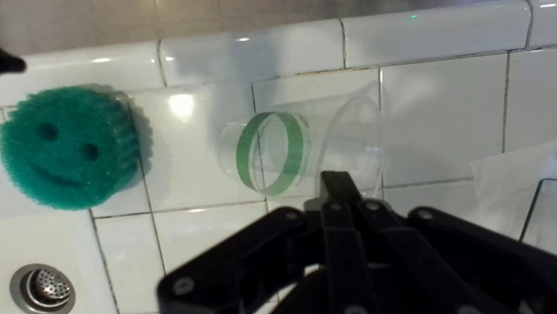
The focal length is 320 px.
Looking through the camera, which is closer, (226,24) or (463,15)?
(463,15)

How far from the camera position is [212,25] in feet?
3.856

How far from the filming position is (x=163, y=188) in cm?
30.3

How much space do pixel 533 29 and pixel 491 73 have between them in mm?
47

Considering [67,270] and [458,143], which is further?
[67,270]

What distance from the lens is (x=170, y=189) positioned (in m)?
0.303

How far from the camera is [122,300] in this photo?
13.08 inches

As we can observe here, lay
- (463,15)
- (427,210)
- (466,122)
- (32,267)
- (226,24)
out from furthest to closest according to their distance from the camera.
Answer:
(226,24), (32,267), (466,122), (463,15), (427,210)

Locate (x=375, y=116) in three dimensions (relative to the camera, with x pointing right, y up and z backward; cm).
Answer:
(8.6, 3.7, -28.7)

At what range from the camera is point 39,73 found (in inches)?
10.89

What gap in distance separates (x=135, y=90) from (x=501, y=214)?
1.174ft

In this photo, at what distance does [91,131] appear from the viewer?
0.250m

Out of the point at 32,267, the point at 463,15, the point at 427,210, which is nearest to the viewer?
the point at 427,210

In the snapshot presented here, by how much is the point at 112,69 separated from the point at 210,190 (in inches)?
5.33

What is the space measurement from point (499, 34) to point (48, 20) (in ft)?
4.665

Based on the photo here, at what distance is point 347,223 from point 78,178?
23.7cm

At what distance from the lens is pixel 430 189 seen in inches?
11.95

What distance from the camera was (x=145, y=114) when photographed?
0.938 feet

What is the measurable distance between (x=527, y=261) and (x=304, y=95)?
8.35 inches

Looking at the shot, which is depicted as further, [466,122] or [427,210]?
[466,122]

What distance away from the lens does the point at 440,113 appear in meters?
0.286

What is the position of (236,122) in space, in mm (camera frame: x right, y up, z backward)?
(-39, 31, -288)

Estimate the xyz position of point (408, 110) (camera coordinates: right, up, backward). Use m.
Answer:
(0.116, 0.042, -0.286)
